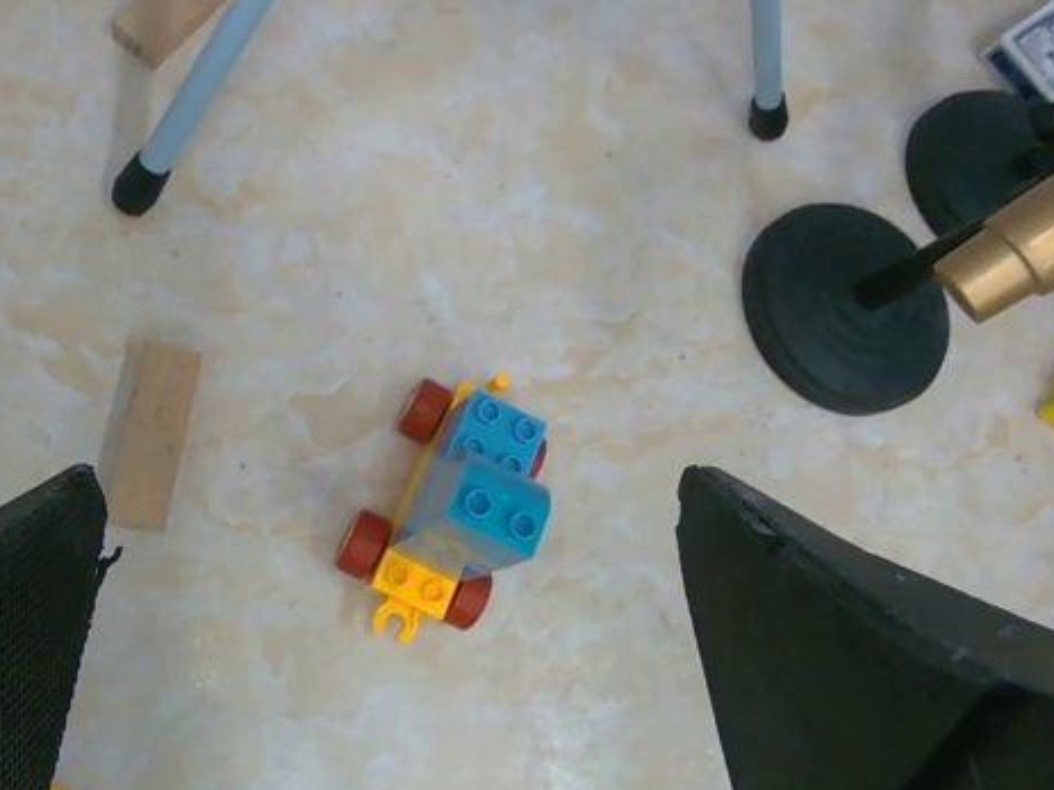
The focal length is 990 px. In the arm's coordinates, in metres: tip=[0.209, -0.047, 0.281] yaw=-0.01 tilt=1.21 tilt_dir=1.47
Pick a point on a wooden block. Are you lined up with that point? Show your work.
Wooden block: pixel (153, 433)
Going straight down, the gripper lands at: (240, 622)
Offset right in the picture ≈ -0.040 m
Offset up in the picture ≈ 0.074 m
Picture right, in the arm's axes = (cos(yaw), sin(yaw)) = (cos(-0.01), sin(-0.01)) = (1.000, -0.010)
Picture up, in the arm's axes = (-sin(yaw), cos(yaw)) = (0.010, 1.000)
Move = offset right * picture right + offset up * picture up = -0.040 * (1.000, -0.010) + 0.074 * (0.010, 1.000) = (-0.039, 0.074) m
Target = tip + move = (0.209, -0.047) + (-0.039, 0.074) = (0.170, 0.027) m
Distance to move = sqrt((-0.039)^2 + 0.074^2) = 0.084 m
Lined up (within 0.02 m)? 0.084 >= 0.02, so no
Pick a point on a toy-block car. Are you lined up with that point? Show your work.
Toy-block car: pixel (456, 506)
Going straight down, the gripper lands at: (240, 622)
Offset right in the picture ≈ 0.057 m
Offset up in the picture ≈ 0.029 m
Picture right, in the arm's axes = (cos(yaw), sin(yaw)) = (cos(-0.01), sin(-0.01)) = (1.000, -0.010)
Picture up, in the arm's axes = (-sin(yaw), cos(yaw)) = (0.010, 1.000)
Move = offset right * picture right + offset up * picture up = 0.057 * (1.000, -0.010) + 0.029 * (0.010, 1.000) = (0.057, 0.028) m
Target = tip + move = (0.209, -0.047) + (0.057, 0.028) = (0.266, -0.019) m
Distance to move = sqrt(0.057^2 + 0.028^2) = 0.064 m
Lined up (within 0.02 m)? 0.064 >= 0.02, so no
